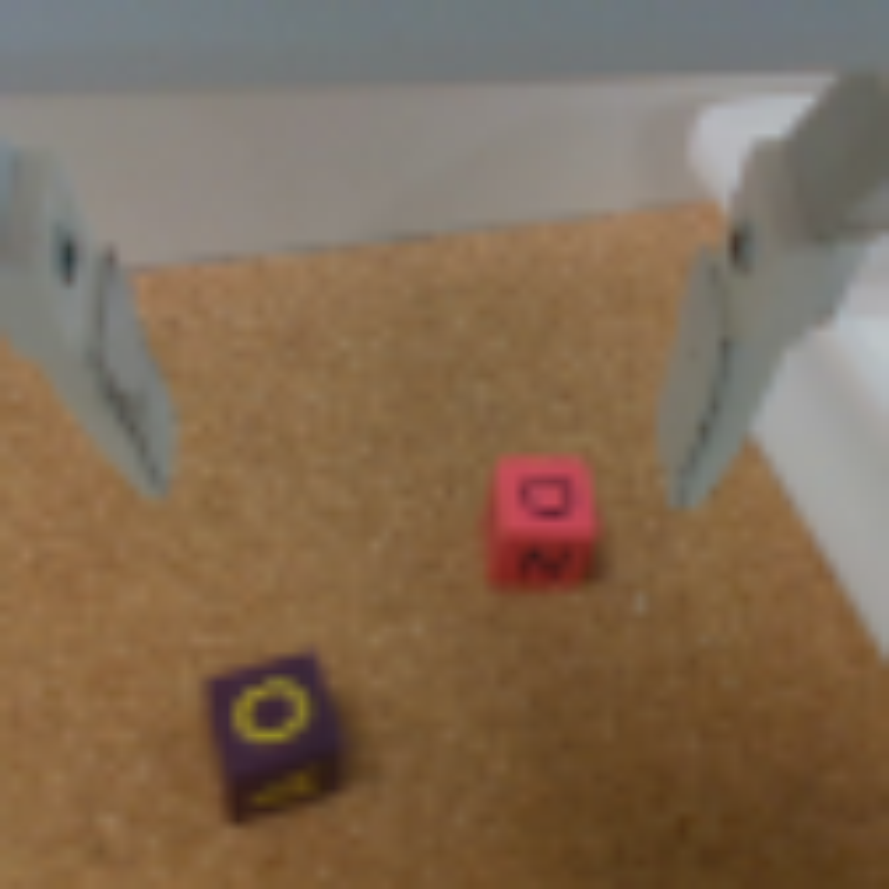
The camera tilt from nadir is 39 deg.
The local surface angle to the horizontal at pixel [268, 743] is 8 deg.
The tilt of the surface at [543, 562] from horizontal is 86 deg.
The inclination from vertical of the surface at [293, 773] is 6 deg.
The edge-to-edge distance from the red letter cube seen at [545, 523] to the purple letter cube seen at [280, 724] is 81 millimetres.
